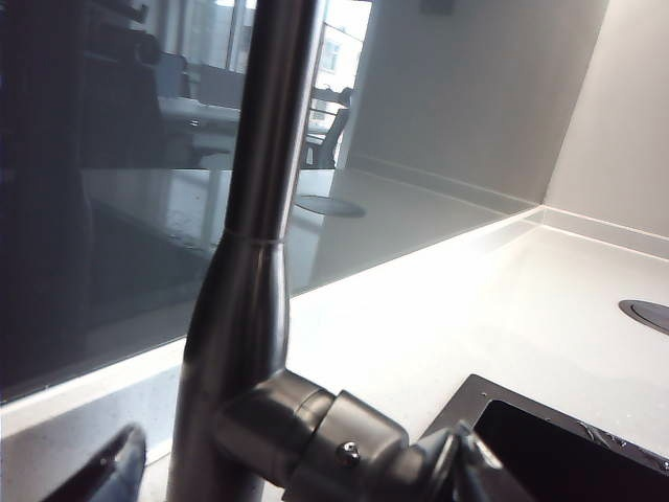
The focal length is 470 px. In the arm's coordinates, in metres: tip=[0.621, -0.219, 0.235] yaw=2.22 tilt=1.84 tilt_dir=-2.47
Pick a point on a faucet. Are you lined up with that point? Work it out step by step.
Faucet: pixel (254, 423)
Going straight down, the gripper lands: below the image
Error right in the image ≈ -0.019 m
Error up in the image ≈ 0.071 m
Image right, in the arm's axes = (cos(yaw), sin(yaw)) = (cos(2.22), sin(2.22)) = (-0.605, 0.797)
Image up, in the arm's axes = (-sin(yaw), cos(yaw)) = (-0.797, -0.605)
Move = error right × image right + error up × image up = -0.019 × (-0.605, 0.797) + 0.071 × (-0.797, -0.605) = (-0.045, -0.058) m
New position = tip + move = (0.621, -0.219) + (-0.045, -0.058) = (0.576, -0.277) m
Distance to move = √((-0.045)² + (-0.058)²) = 0.073 m
Lined up (within 0.02 m)? 0.073 ≥ 0.02, so no
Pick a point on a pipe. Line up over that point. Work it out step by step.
Pipe: pixel (237, 334)
Going straight down, the gripper lands: below the image
Error right in the image ≈ -0.029 m
Error up in the image ≈ 0.081 m
Image right, in the arm's axes = (cos(yaw), sin(yaw)) = (cos(2.22), sin(2.22)) = (-0.605, 0.797)
Image up, in the arm's axes = (-sin(yaw), cos(yaw)) = (-0.797, -0.605)
Move = error right × image right + error up × image up = -0.029 × (-0.605, 0.797) + 0.081 × (-0.797, -0.605) = (-0.047, -0.072) m
New position = tip + move = (0.621, -0.219) + (-0.047, -0.072) = (0.574, -0.291) m
Distance to move = √((-0.047)² + (-0.072)²) = 0.086 m
Lined up before moving (within 0.02 m)? 0.086 ≥ 0.02, so no
